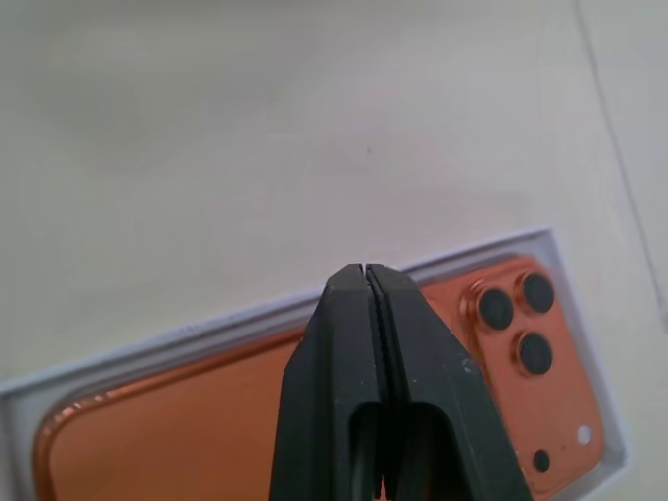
Operator: When you look at this picture and think about how far things are from the camera, which would you say is nearer, point column 545, row 402 or point column 377, row 280?
Robot: point column 377, row 280
Operator: Where along the depth axis is point column 135, row 290, counting from the camera? Measure in cm. Number only.
Robot: 13.0
Operator: Say which is more distant from the camera: point column 392, row 402 or point column 371, row 275.
Robot: point column 371, row 275
Operator: Which one is more distant from the lens: point column 80, row 308 or point column 564, row 379?
Robot: point column 564, row 379
Operator: Measure the straight-line distance from point column 80, row 308 to point column 377, row 280. Measure in cm. Number only.
Robot: 9.5
